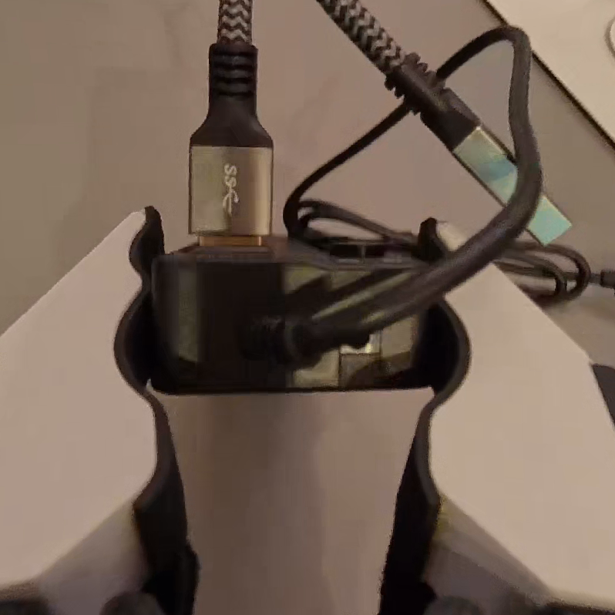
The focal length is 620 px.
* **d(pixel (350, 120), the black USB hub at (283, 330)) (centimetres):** 25.5
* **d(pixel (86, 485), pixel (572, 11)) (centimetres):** 41.9
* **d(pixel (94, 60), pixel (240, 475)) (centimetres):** 24.7
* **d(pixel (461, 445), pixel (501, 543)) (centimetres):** 1.4
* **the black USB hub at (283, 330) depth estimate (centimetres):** 9.3
